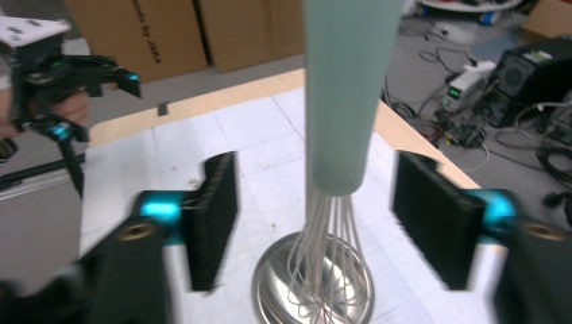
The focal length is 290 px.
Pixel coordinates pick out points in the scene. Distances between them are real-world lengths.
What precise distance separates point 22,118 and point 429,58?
2.19 metres

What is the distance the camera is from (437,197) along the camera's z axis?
0.262 feet

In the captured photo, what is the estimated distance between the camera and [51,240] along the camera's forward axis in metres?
1.16

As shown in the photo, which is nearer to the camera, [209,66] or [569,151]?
[569,151]

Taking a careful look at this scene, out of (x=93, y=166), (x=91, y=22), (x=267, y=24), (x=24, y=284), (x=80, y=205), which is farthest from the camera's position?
(x=267, y=24)

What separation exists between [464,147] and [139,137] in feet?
4.67

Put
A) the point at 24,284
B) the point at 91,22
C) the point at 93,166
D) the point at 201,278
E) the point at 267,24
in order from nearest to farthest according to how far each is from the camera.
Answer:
1. the point at 201,278
2. the point at 93,166
3. the point at 24,284
4. the point at 91,22
5. the point at 267,24

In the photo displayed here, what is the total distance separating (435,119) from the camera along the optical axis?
1.55m

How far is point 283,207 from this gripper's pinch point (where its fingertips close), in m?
0.33

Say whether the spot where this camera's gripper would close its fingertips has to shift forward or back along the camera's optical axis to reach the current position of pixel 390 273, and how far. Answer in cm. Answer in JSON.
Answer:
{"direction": "forward", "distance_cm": 24.8}

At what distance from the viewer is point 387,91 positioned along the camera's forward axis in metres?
1.75

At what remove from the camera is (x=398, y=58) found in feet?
6.58

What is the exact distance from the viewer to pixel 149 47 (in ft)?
6.01

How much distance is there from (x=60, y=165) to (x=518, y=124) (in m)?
2.25

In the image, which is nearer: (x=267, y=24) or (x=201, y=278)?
(x=201, y=278)

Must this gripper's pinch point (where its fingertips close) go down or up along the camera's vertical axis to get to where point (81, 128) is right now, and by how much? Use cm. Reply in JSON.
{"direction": "up", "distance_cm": 4.4}

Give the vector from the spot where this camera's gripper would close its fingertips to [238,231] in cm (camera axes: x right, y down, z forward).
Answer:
(-7.5, 9.1, 29.8)

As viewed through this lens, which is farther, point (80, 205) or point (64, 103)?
point (80, 205)

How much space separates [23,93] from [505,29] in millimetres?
2890

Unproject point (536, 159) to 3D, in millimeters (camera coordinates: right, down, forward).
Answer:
(1142, -7, 1326)

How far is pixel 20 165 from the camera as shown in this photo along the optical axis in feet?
4.78

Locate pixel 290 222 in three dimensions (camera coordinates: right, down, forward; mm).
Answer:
(7, 86, 417)

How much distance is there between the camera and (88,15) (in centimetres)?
159.2

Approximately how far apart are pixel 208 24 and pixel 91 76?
5.225ft

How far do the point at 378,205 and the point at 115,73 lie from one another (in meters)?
0.41

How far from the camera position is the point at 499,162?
4.370ft

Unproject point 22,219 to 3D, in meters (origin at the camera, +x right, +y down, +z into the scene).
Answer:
(-1.122, 0.246, 1.240)
